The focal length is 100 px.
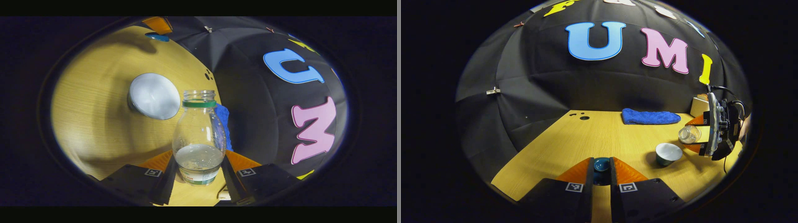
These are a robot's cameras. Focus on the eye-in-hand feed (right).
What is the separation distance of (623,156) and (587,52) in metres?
0.546

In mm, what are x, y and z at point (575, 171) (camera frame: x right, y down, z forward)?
(-27, 72, 94)

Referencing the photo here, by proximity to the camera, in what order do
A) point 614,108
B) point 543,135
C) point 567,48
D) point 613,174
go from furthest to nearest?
point 614,108 > point 567,48 > point 543,135 > point 613,174

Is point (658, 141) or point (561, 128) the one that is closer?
point (658, 141)

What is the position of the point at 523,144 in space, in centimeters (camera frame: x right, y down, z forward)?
(-52.3, 22.9, 51.1)

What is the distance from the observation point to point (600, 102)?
23.70 inches

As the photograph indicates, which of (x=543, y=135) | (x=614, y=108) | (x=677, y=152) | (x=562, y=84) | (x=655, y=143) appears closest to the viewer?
(x=677, y=152)

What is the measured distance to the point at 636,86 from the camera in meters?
0.514

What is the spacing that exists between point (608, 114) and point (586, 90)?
213mm

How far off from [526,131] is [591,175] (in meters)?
0.667

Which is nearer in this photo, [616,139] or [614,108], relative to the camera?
[616,139]

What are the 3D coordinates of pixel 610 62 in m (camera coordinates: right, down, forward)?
(0.057, -0.320, 0.451)

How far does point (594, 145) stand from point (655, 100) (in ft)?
1.592

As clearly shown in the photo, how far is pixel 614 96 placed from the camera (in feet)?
1.858

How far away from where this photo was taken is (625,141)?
1.104 ft

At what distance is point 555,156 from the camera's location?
246mm

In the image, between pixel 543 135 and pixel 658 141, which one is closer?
pixel 658 141

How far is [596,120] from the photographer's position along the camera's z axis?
1.702 feet

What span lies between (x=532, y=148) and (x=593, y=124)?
0.986 feet

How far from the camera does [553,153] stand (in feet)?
0.843

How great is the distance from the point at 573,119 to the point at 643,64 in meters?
0.522

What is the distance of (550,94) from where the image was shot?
57.5cm

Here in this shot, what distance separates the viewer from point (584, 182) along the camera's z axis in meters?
0.073
